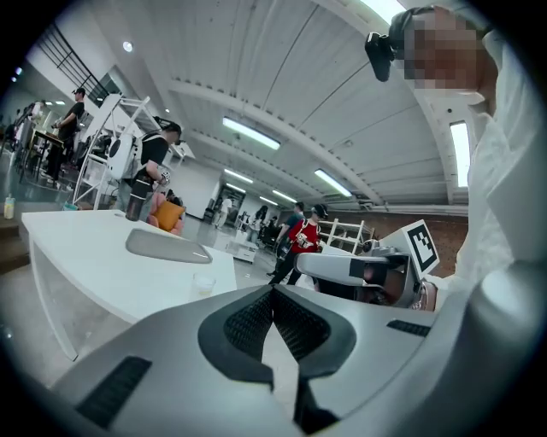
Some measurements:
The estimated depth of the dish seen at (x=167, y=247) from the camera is forty-eight centimetres.
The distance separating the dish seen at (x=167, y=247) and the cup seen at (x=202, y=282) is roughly thirty-seven centimetres.
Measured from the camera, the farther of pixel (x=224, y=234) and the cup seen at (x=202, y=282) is pixel (x=224, y=234).
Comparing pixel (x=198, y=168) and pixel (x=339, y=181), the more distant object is pixel (x=198, y=168).
